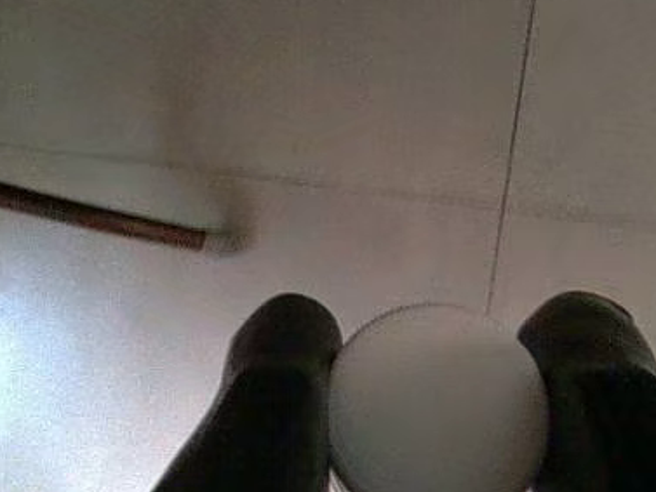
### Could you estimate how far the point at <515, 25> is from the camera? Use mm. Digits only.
629

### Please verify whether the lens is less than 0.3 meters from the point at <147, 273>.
no

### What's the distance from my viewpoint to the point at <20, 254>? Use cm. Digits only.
76.4

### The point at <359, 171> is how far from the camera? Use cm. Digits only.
66.3

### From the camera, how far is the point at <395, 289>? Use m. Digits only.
0.655

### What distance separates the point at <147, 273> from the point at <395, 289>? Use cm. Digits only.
25.2

